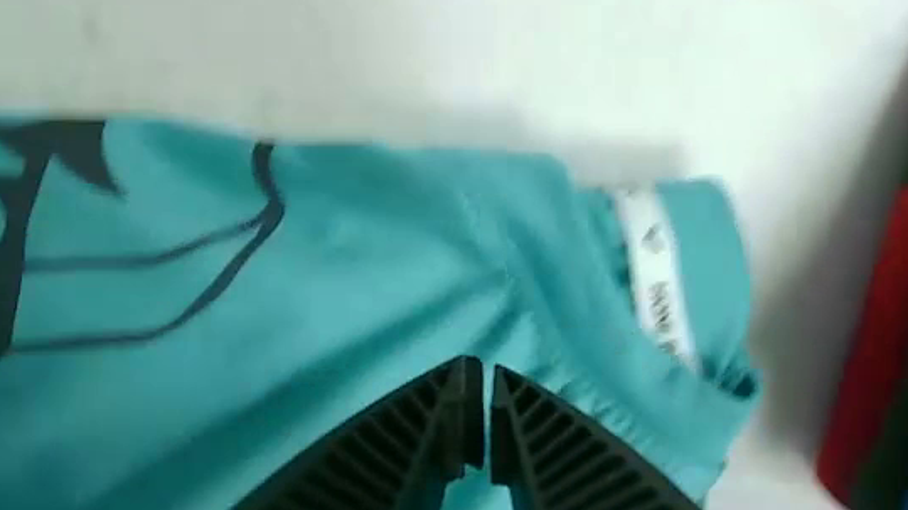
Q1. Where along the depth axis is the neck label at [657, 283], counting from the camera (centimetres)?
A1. I'd say 17.8 cm.

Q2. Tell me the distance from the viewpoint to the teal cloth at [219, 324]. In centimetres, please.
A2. 18.2 cm or so.

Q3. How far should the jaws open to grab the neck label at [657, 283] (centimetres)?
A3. Around 1.2 cm, I'd say.

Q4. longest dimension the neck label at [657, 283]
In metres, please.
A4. Roughly 0.040 m.

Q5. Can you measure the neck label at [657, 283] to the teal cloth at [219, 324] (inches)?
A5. Around 4.1 in, point to point.

